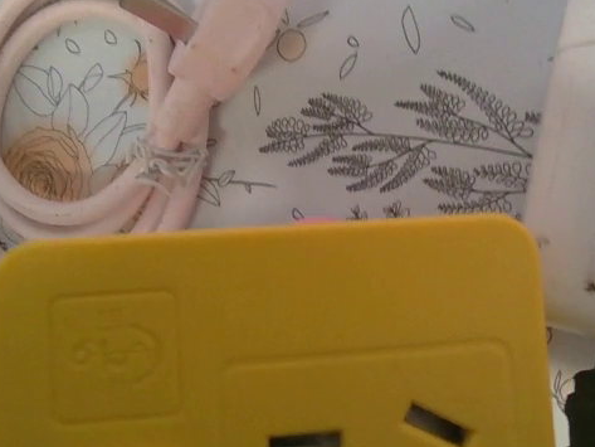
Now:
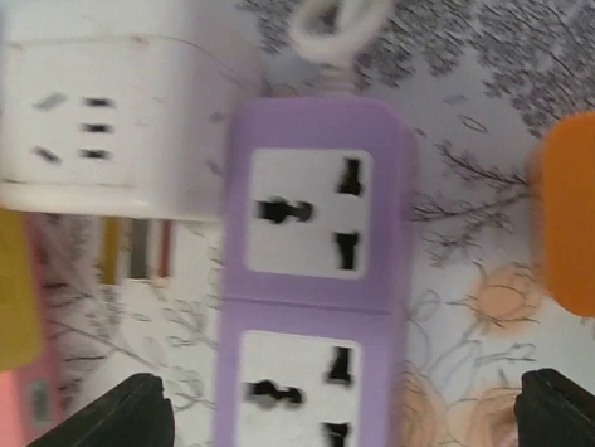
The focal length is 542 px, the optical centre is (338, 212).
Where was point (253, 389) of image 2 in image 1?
out of view
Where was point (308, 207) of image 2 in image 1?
out of view
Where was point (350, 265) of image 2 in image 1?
out of view
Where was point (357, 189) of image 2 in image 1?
out of view
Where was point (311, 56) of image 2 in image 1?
out of view
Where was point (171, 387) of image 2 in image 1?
out of view
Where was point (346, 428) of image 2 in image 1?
out of view
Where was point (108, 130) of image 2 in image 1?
out of view
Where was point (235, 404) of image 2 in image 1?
out of view
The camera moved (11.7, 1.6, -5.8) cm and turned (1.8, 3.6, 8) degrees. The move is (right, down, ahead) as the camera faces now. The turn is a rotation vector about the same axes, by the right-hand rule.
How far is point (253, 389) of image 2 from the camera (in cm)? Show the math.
Match in image 1: out of view, so can't triangulate
Depth ~ 14.7 cm
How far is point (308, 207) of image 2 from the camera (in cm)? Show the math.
Match in image 1: out of view, so can't triangulate
Depth ~ 14.5 cm
